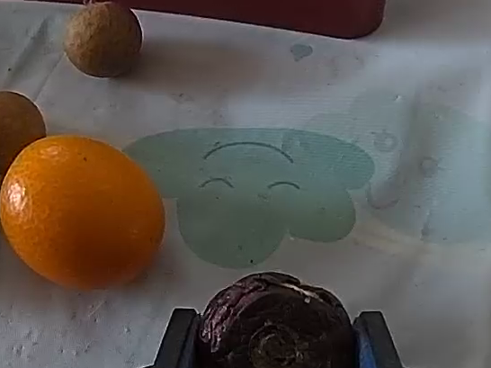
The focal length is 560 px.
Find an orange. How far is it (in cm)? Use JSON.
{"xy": [82, 214], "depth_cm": 11.4}
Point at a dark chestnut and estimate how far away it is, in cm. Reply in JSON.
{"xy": [277, 340], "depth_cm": 10.7}
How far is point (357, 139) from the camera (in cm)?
15.8
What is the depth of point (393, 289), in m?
0.134
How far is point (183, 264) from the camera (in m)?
0.138
